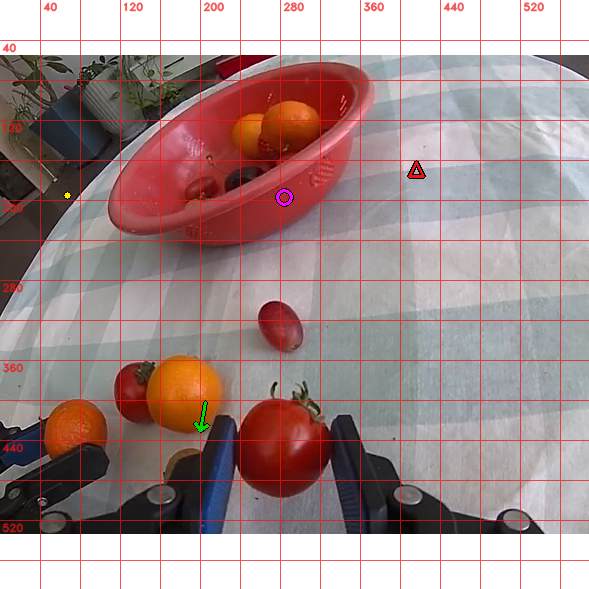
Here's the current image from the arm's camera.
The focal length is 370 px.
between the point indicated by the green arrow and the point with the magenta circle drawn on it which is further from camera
The point with the magenta circle drawn on it.
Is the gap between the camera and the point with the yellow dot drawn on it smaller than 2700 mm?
Yes.
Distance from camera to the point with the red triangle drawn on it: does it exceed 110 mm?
Yes.
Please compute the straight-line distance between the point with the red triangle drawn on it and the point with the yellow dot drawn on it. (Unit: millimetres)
2555 mm.
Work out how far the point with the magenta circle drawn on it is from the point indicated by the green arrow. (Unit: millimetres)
126 mm.
